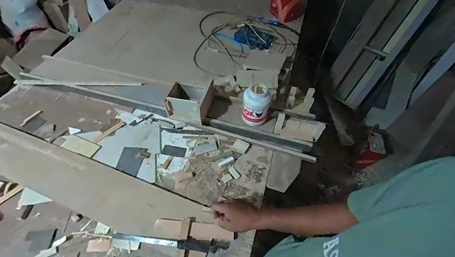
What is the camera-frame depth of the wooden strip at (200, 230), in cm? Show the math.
Edges: (155, 230), (234, 232)
Physical size parallel to the image plane ≈ 22.8 cm
Apparent size = √((234 − 155)² + (232 − 230)²) = 79 px
Focal length ≈ 220 px
Distance from the camera = focal length × physical size ÷ apparent size = 220 × 22.8 ÷ 79 = 63.5 cm
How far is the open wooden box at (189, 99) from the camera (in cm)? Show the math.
Edges: (164, 100), (212, 100)
Physical size parallel to the image plane ≈ 18.3 cm
Apparent size = 212 − 164 = 48 px
Distance from the camera = focal length × physical size ÷ apparent size = 220 × 18.3 ÷ 48 = 83.9 cm
